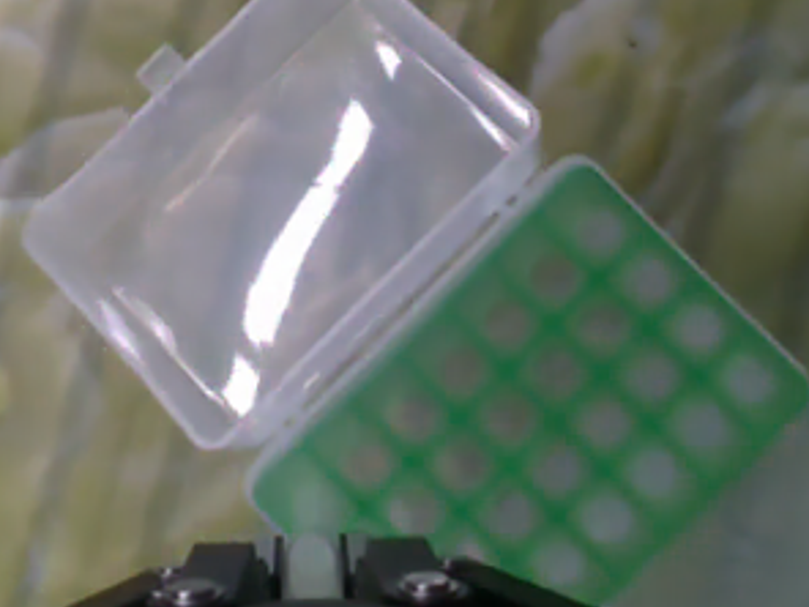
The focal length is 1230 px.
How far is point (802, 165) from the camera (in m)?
0.445
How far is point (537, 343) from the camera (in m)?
0.310
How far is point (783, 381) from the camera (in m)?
0.312
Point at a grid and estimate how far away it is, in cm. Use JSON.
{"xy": [578, 395], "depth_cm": 31.1}
